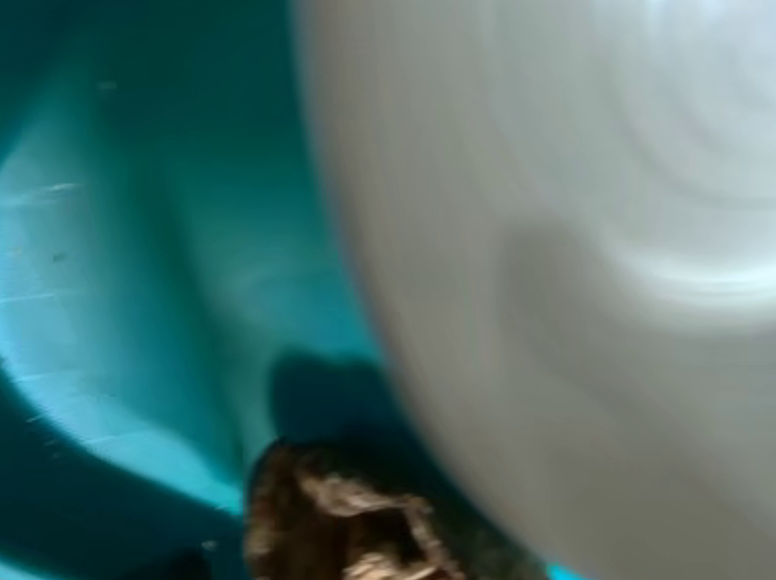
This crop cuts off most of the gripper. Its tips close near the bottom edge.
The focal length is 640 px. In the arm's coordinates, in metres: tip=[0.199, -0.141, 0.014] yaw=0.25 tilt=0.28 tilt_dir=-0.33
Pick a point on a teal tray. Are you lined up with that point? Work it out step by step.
Teal tray: pixel (97, 316)
Spot straight below the gripper: (457, 569)
Gap right in the image ~ -0.044 m
Gap up in the image ~ 0.037 m
Image right, in the arm's axes = (cos(yaw), sin(yaw)) = (cos(0.25), sin(0.25)) = (0.969, 0.247)
Image up, in the arm's axes = (-sin(yaw), cos(yaw)) = (-0.247, 0.969)
Move = gap right * image right + gap up * image up = -0.044 * (0.969, 0.247) + 0.037 * (-0.247, 0.969) = (-0.052, 0.025) m
Target = tip + move = (0.199, -0.141) + (-0.052, 0.025) = (0.147, -0.116) m
Distance to move = sqrt((-0.052)**2 + 0.025**2) = 0.058 m
Lined up (within 0.02 m)? 0.058 >= 0.02, so no
